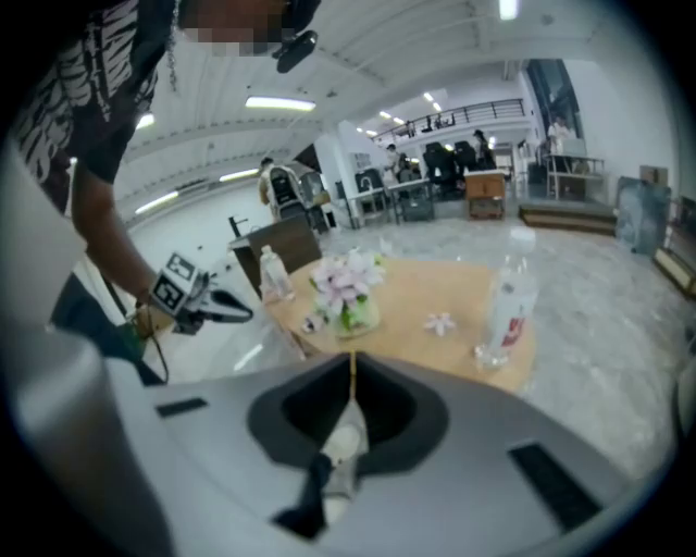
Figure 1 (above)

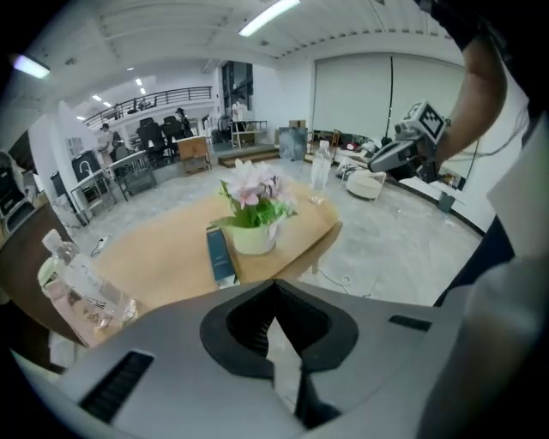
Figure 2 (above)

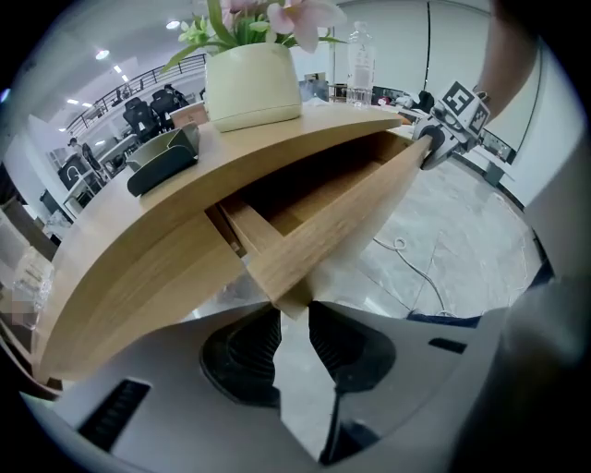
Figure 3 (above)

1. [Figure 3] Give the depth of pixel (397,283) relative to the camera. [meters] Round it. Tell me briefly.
In camera coordinates, pixel (397,283) has a depth of 0.4 m.
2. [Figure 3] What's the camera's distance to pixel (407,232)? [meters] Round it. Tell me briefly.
From the lens, pixel (407,232) is about 0.6 m away.
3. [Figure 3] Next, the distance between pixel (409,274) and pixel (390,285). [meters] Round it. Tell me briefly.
The Euclidean distance from pixel (409,274) to pixel (390,285) measures 0.1 m.
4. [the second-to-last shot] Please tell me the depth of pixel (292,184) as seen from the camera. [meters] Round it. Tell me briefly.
Pixel (292,184) lies at roughly 0.6 m from the camera.
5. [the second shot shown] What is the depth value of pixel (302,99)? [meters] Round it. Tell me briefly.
The camera is separated from pixel (302,99) by 2.6 m.
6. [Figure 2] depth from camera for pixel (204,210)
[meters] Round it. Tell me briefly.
From the lens, pixel (204,210) is about 0.5 m away.
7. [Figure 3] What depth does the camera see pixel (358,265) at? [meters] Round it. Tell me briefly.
Looking through the camera, pixel (358,265) is about 0.5 m away.
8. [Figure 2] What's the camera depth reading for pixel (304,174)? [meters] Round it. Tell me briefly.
Pixel (304,174) lies at roughly 2.2 m from the camera.
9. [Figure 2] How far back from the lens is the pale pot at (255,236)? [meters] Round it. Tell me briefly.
The pale pot at (255,236) lies at roughly 0.3 m from the camera.
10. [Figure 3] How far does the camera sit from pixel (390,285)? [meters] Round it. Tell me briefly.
From where the picture was taken, pixel (390,285) is about 0.4 m away.
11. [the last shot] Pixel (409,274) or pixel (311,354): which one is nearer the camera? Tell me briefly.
The nearer to the camera, of pixel (409,274) and pixel (311,354), is pixel (311,354).
